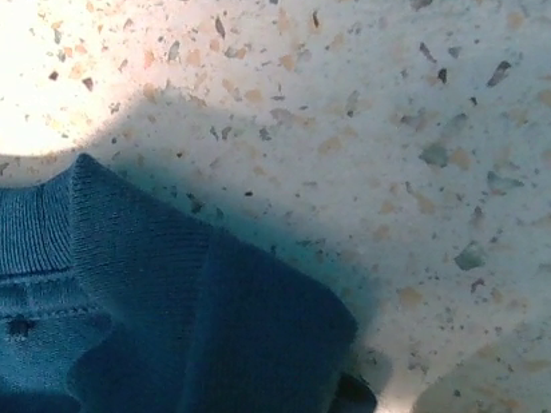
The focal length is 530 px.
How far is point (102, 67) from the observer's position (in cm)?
10.0

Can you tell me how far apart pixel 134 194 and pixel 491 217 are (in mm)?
56

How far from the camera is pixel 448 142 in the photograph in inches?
3.22

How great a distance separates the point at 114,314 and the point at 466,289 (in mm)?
57

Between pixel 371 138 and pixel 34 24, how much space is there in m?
0.07

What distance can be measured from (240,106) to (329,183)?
21 mm

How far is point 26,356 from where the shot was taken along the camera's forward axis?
3.83 inches

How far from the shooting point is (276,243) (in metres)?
0.09

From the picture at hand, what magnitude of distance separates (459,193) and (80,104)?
0.236 ft

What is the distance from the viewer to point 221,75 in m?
0.09

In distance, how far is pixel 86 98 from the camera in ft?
0.34

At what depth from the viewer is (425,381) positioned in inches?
3.44

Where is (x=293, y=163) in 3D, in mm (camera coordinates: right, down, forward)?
(3, -7, 90)

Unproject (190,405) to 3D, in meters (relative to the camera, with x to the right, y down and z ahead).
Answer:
(-0.012, 0.028, 0.072)

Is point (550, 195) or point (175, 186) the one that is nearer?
point (550, 195)

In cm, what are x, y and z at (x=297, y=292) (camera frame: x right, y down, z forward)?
(0.3, 1.3, 7.7)

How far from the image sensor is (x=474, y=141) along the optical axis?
8.1 centimetres

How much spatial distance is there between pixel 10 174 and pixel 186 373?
0.07m

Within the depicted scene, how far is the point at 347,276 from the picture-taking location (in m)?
0.09
